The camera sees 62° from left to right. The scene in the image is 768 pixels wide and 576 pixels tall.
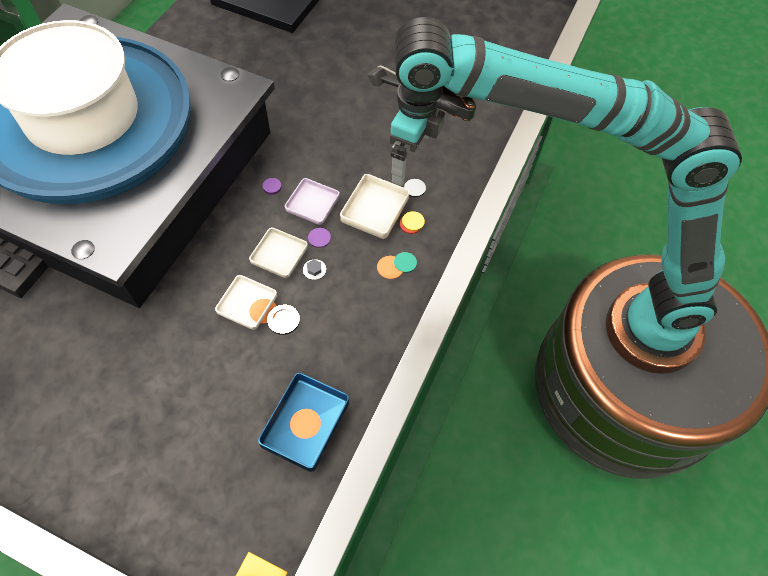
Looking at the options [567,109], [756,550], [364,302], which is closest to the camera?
[567,109]

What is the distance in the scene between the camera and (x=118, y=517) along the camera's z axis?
1174mm

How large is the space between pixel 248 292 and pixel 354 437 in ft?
1.304

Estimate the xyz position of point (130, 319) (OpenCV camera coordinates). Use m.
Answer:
(-0.539, 0.067, 1.369)

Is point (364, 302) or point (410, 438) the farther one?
point (410, 438)

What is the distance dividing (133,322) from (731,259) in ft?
7.148

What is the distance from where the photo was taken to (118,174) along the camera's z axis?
131.2cm

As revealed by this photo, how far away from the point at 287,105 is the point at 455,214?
542 millimetres

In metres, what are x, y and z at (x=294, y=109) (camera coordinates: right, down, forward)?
(-0.233, -0.465, 1.678)

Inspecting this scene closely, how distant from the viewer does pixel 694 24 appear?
3141 millimetres

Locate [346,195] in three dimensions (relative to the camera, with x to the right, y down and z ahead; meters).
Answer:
(-0.090, -0.222, 1.547)

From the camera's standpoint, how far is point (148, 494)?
1.195 metres

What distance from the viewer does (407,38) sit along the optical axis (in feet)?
3.059

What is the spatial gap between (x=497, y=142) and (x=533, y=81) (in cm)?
67.5

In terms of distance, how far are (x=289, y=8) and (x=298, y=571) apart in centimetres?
147.6

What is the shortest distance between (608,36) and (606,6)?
221 millimetres

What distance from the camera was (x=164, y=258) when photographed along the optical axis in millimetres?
1394

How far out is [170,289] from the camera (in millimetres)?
1407

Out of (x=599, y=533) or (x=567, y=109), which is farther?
(x=599, y=533)

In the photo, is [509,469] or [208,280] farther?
[509,469]

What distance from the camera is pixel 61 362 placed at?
131.7 cm

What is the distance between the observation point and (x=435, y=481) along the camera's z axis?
203.0cm

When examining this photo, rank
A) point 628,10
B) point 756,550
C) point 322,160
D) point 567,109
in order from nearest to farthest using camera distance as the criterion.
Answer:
point 567,109 < point 322,160 < point 756,550 < point 628,10
